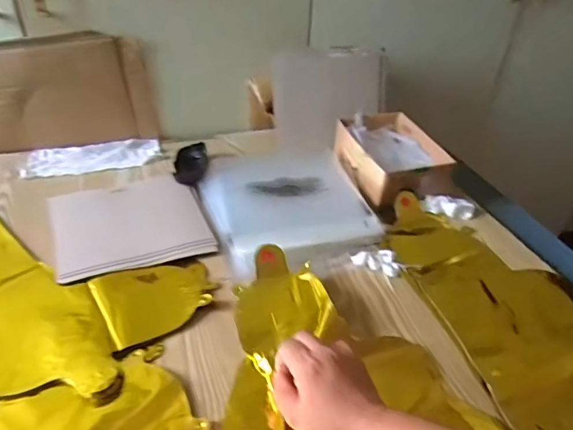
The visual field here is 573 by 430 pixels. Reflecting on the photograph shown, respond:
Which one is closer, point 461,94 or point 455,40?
point 455,40

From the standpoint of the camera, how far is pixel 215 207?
2.182 ft

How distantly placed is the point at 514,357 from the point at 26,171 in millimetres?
747

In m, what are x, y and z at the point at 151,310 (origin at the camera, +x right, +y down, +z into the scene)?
(-0.154, 0.109, 0.523)

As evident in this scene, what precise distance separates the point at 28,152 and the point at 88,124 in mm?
111

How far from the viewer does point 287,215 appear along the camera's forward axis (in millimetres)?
656

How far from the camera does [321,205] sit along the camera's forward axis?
26.61 inches

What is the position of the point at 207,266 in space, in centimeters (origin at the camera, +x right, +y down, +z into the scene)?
(-10.2, 6.6, 58.6)

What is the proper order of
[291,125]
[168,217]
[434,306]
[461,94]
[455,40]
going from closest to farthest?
[434,306] < [168,217] < [291,125] < [455,40] < [461,94]

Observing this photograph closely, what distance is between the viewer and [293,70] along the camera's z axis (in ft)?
2.618

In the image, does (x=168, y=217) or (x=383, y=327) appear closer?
(x=383, y=327)

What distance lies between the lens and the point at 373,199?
2.327ft

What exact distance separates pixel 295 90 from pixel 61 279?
1.605ft

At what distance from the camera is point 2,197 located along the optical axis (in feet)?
2.269

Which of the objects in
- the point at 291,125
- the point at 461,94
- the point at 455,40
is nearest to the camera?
the point at 291,125

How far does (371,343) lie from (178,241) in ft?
0.973

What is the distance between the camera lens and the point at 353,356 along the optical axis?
42.2 cm

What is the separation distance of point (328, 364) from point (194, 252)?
0.272 m

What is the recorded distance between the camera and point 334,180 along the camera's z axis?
72.8cm

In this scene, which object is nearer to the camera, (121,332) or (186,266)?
(121,332)

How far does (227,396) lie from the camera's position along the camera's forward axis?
44.8cm

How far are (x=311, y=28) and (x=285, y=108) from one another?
0.565 feet

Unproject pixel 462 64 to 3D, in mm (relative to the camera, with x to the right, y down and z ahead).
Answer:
(468, -400, 1216)
